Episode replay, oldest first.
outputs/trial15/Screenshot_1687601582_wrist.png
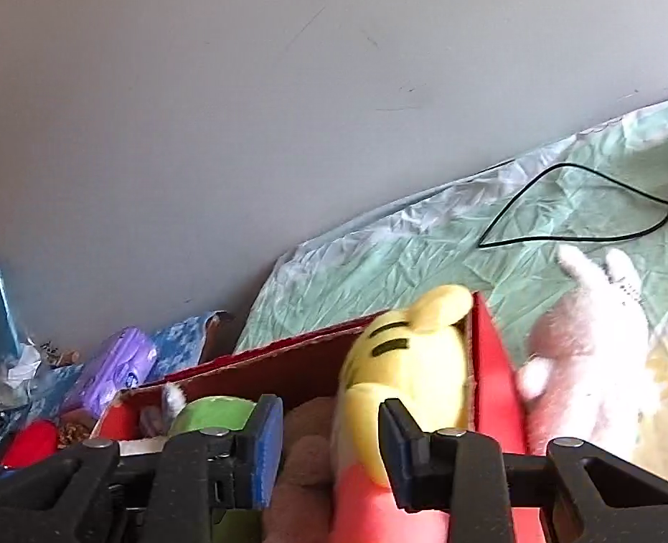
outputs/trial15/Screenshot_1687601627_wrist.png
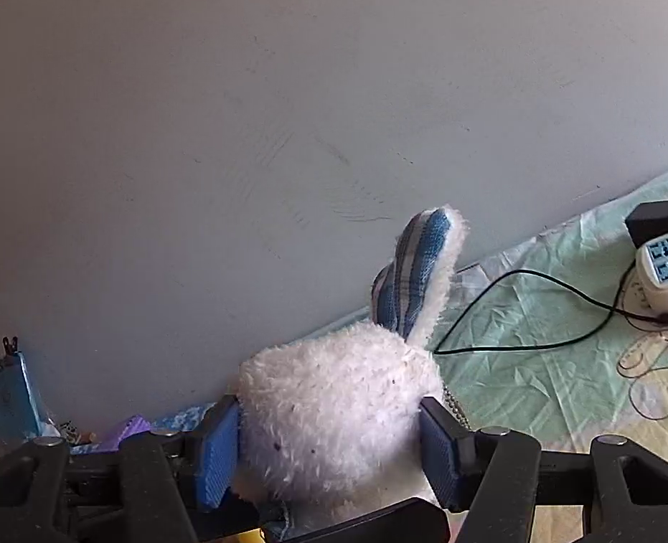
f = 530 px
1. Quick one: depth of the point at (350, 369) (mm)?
135 mm
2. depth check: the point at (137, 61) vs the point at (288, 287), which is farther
The point at (288, 287)
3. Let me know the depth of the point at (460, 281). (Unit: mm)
675 mm
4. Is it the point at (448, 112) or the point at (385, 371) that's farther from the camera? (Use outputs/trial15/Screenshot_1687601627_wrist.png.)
The point at (448, 112)
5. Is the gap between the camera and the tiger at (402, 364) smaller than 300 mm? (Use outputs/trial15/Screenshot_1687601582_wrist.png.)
Yes
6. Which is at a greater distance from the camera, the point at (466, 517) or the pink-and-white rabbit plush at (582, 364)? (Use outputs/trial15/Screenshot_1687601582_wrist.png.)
The pink-and-white rabbit plush at (582, 364)
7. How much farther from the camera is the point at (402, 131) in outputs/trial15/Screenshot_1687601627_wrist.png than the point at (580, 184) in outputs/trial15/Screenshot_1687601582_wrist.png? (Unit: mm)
132 mm
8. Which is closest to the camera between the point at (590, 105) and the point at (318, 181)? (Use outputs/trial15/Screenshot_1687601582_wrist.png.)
The point at (590, 105)
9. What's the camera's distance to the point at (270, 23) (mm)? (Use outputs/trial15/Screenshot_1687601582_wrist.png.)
609 mm
